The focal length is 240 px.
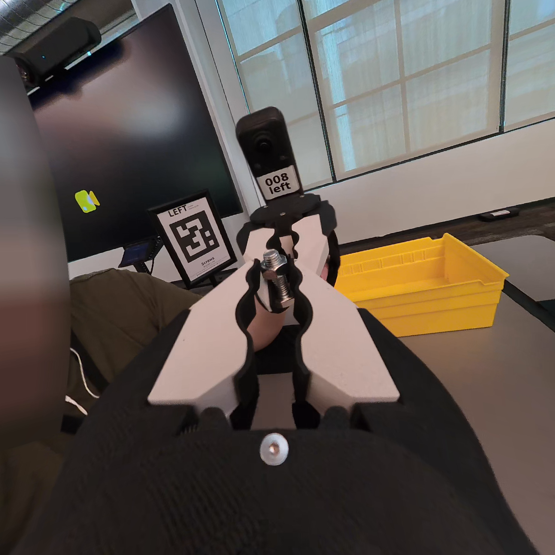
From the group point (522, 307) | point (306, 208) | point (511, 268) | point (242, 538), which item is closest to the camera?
point (242, 538)

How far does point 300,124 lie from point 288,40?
0.68 metres

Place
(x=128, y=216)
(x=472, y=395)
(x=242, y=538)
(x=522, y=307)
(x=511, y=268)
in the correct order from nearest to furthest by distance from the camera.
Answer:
(x=242, y=538), (x=472, y=395), (x=522, y=307), (x=511, y=268), (x=128, y=216)

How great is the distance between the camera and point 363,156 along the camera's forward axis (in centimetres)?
257.2

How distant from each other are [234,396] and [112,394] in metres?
0.03

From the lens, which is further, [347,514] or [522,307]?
[522,307]

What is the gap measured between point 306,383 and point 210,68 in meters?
2.98

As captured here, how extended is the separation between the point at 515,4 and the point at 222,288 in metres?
3.41

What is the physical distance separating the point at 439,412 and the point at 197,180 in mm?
1589

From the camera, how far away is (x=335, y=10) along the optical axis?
2.13m

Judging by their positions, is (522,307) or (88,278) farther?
(522,307)

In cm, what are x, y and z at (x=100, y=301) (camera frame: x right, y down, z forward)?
(-28.2, 3.8, 38.4)

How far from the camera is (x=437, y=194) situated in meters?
2.53

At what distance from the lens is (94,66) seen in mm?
1269

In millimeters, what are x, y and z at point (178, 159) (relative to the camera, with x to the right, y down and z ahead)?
(-570, -682, 1401)

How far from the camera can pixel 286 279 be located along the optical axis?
0.486 ft

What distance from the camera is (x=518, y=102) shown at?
7.129ft

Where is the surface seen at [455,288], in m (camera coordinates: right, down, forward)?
(0.275, 0.017, 0.372)

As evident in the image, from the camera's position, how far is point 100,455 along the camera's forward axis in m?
0.05

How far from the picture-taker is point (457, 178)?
95.95 inches

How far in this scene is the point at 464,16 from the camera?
2010mm

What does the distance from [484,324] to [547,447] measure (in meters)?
0.19

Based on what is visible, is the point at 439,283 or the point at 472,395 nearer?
the point at 472,395
